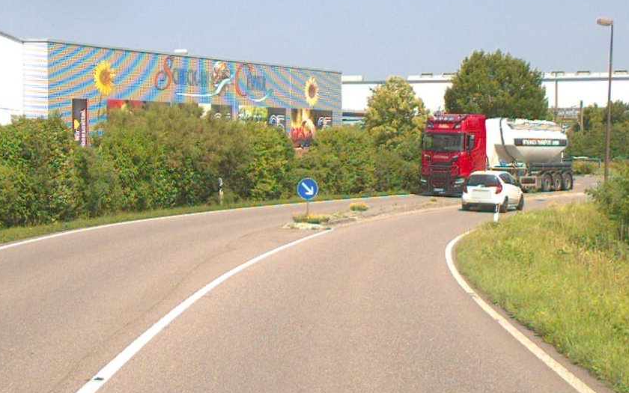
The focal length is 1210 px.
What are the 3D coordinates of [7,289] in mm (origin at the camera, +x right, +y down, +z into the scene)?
(-3989, 1148, 15594)

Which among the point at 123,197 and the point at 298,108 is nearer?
the point at 123,197

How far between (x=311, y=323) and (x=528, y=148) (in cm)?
5396

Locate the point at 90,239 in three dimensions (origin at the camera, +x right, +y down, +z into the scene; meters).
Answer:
(-4.83, 0.89, 26.01)

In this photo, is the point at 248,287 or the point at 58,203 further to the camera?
the point at 58,203

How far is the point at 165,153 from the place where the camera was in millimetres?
40789

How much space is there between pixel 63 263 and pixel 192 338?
8835 millimetres

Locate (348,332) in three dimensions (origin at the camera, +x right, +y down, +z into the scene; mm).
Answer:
(343, 1316, 12313)

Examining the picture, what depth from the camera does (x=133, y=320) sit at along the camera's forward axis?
1272 cm

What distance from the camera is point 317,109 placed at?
77852 mm

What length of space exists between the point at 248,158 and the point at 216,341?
1384 inches

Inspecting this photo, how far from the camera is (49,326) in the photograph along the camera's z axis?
1200 centimetres

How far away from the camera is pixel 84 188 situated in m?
33.8

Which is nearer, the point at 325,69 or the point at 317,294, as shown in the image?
the point at 317,294

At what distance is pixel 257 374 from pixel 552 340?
3.71 meters

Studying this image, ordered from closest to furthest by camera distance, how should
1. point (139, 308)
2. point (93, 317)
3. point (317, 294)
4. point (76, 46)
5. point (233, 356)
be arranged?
1. point (233, 356)
2. point (93, 317)
3. point (139, 308)
4. point (317, 294)
5. point (76, 46)

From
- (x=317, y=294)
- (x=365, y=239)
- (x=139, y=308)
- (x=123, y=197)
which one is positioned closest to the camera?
(x=139, y=308)

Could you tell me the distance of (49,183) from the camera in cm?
3030

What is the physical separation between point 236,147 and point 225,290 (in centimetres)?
2956

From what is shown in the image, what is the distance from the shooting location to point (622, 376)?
31.1 ft

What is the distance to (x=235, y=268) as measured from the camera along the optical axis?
20.1m

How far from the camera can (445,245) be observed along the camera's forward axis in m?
29.0

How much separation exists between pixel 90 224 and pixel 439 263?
36.8ft
